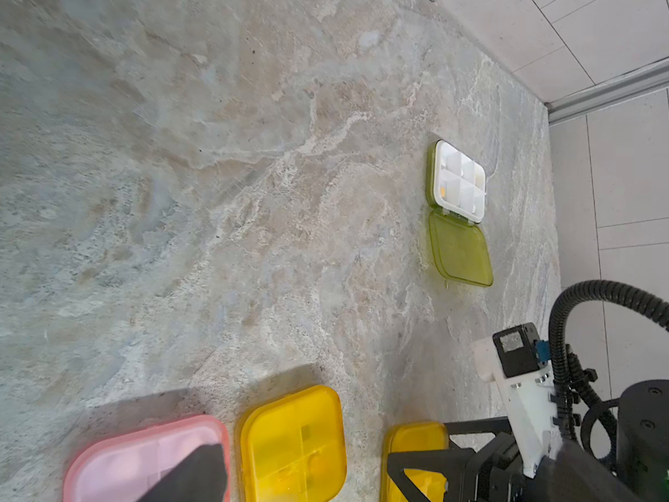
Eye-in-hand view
Q1. left or right to line up w/ the yellow-green lid at (x=460, y=247)? Return JSON.
A1. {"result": "right"}

Q2. Sideways move to line up with the pink-lidded pillbox, please. I need it in millimetres. Return JSON. Positive means right.
A2. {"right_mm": -127}

Q3. Say whether I should move up or down, in my camera's view, to point at the pink-lidded pillbox. Return JSON.
A3. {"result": "down"}

Q4. What is the remaining forward travel for the fingers to reach the pink-lidded pillbox? I need it in millimetres. Return JSON.
A4. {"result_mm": 51}

Q5. What's the along-axis gap between the gripper tips and the yellow-green lid at (x=460, y=247)? I need it in millimetres. Return JSON.
A5. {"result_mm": 300}

